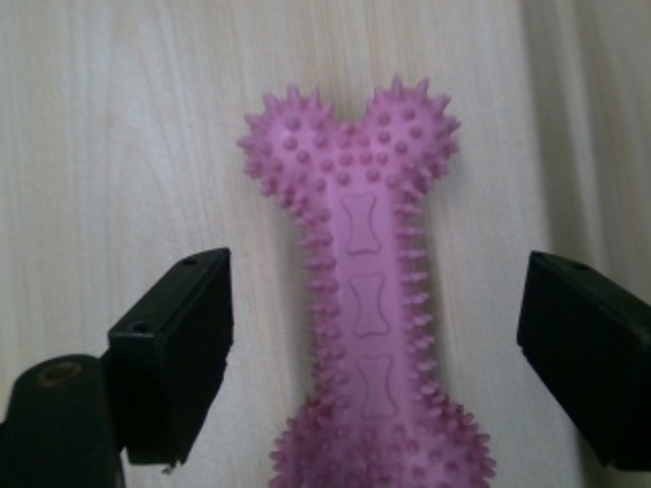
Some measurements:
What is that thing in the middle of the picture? A pink spiky bone-shaped toy
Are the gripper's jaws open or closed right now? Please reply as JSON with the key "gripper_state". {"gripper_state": "open"}
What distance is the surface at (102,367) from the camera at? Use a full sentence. From where the picture was taken, the surface at (102,367) is about 0.068 m away.
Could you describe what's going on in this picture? A pink, bone-shaped toy covered in little spikes lies on a pale wood-grain surface. Two black gripper fingers reach in from the left and right sides, with the toy lying between them. The toy's lower end runs off the bottom of the picture.
